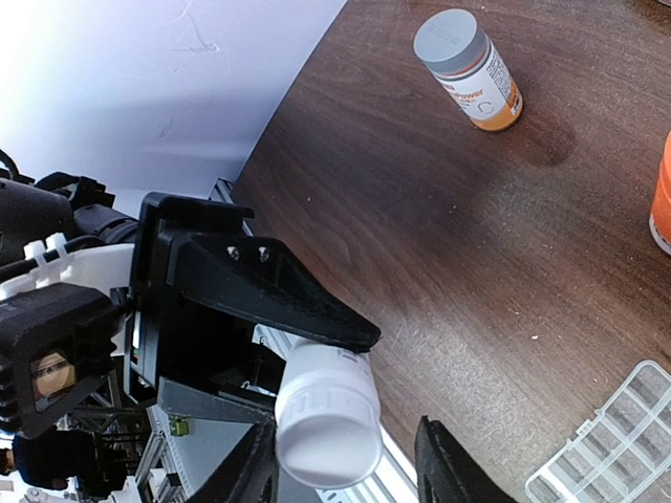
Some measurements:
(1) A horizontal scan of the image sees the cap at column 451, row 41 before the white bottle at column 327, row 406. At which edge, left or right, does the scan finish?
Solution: left
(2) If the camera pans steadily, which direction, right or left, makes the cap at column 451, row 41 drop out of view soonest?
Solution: left
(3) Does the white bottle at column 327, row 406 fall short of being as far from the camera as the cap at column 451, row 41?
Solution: yes
